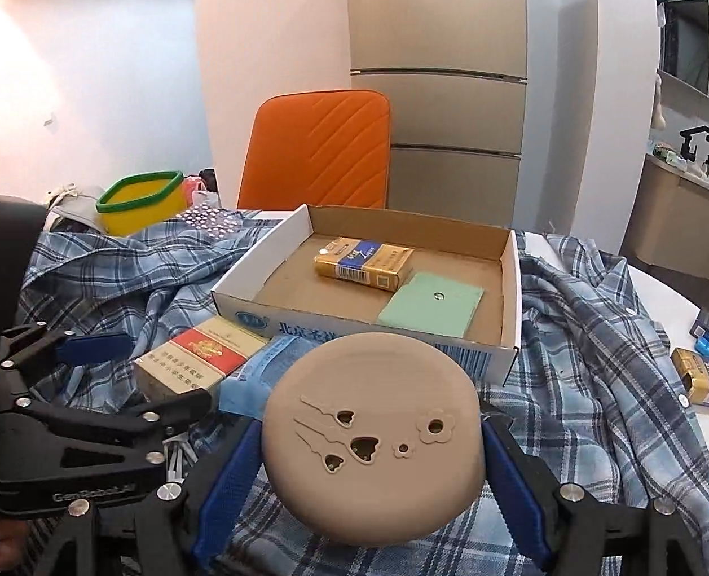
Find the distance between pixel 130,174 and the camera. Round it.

The camera sees pixel 130,174 at a depth of 2.47 m.

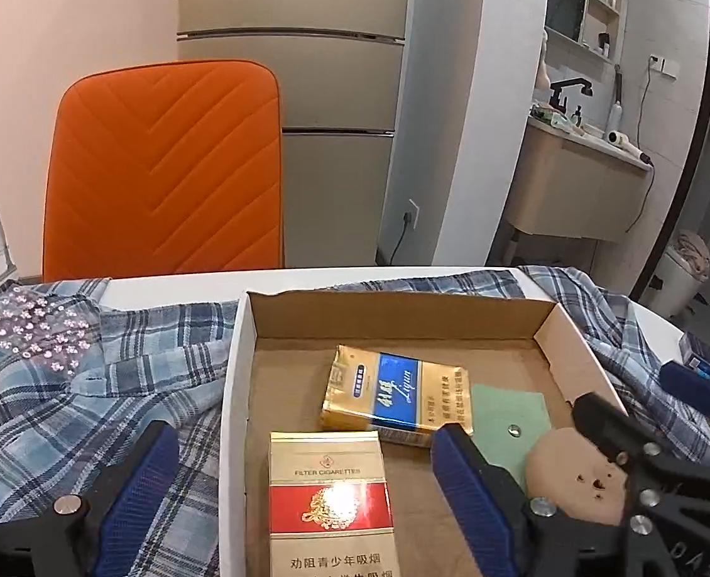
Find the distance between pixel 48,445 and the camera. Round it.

The camera sees pixel 48,445 at a depth of 0.14 m.

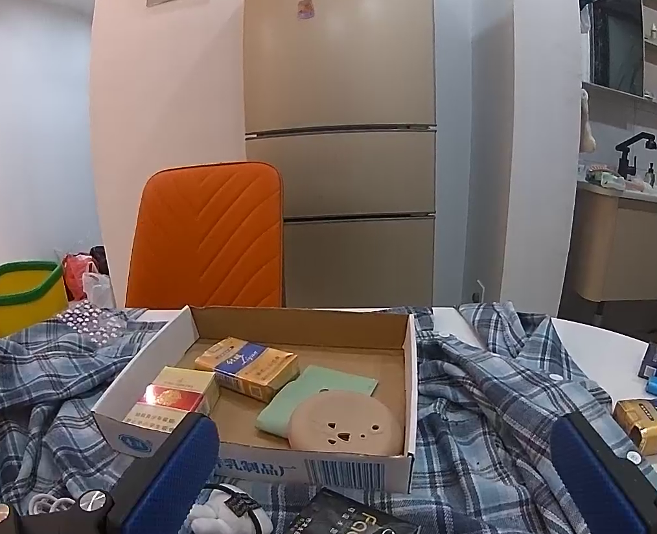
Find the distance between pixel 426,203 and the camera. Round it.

The camera sees pixel 426,203 at a depth of 1.06 m.

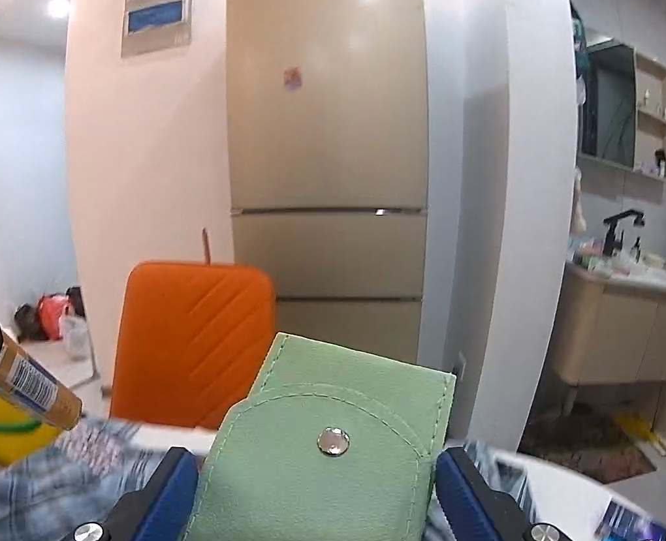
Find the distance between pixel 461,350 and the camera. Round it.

The camera sees pixel 461,350 at a depth of 1.43 m.

